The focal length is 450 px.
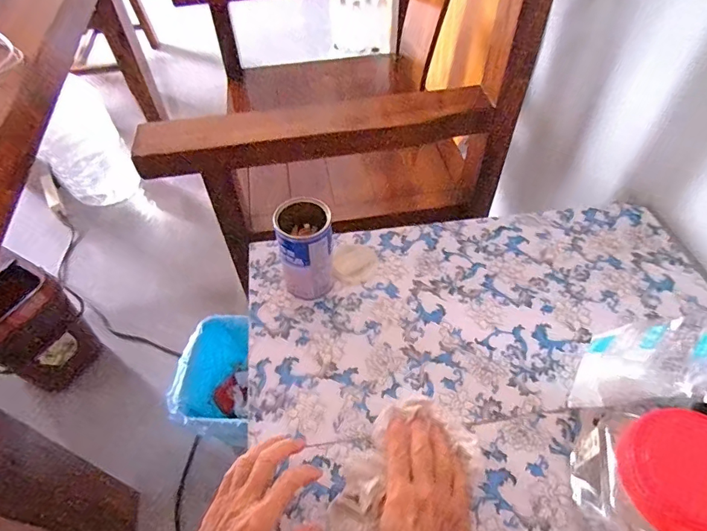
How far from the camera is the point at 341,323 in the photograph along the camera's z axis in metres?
0.56

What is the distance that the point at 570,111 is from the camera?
33.95 inches

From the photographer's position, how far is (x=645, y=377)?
1.357ft

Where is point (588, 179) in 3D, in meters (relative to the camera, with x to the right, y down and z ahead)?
(0.431, -0.158, 0.818)

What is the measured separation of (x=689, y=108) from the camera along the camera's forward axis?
60.4 centimetres

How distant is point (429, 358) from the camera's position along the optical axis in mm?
526

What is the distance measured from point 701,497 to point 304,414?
0.35m

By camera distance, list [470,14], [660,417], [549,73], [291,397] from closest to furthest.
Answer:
[660,417], [291,397], [549,73], [470,14]

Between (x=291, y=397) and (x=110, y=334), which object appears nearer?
(x=291, y=397)

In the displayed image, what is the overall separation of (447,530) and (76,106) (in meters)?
1.52

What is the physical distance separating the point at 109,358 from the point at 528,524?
1.00 meters

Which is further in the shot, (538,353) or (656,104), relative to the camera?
(656,104)

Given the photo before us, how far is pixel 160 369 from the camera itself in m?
1.12

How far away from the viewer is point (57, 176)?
1457 millimetres

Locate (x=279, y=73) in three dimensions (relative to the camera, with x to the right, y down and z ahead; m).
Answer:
(-0.203, -0.528, 1.224)

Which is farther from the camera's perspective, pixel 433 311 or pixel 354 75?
pixel 354 75

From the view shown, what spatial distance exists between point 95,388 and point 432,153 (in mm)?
945

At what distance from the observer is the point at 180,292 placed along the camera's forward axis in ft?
4.16

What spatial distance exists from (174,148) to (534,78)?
752mm

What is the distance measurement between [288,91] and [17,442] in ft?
3.32

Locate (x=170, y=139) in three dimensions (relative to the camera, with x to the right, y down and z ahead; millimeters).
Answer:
(-270, -186, 656)

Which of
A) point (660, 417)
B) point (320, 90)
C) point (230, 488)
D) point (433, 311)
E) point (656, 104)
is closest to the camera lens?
point (660, 417)

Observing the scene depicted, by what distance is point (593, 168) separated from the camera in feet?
2.64
